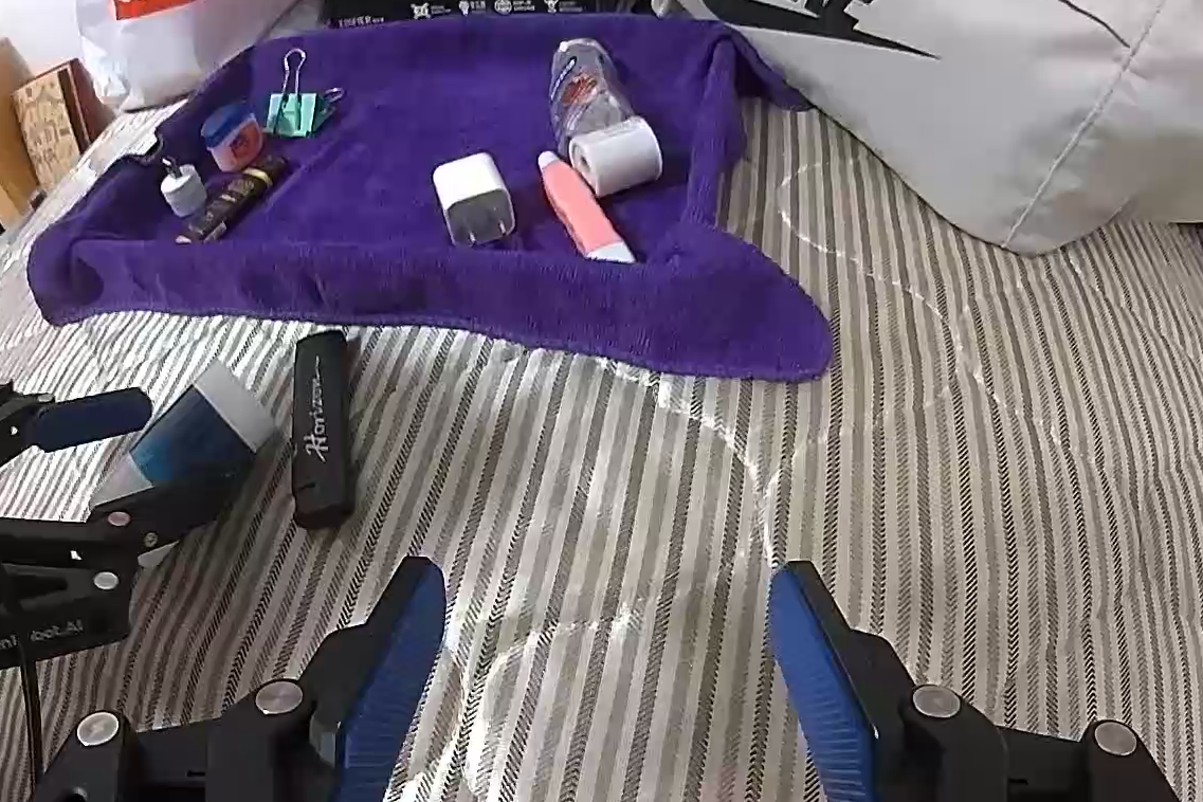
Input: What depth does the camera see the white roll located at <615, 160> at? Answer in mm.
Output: 257 mm
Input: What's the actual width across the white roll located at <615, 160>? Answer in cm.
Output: 3.5 cm
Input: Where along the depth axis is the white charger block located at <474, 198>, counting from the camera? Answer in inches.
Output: 9.6 in
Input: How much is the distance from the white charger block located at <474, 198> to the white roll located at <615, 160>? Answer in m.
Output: 0.060 m
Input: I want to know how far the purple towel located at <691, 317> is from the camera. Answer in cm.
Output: 20.9 cm
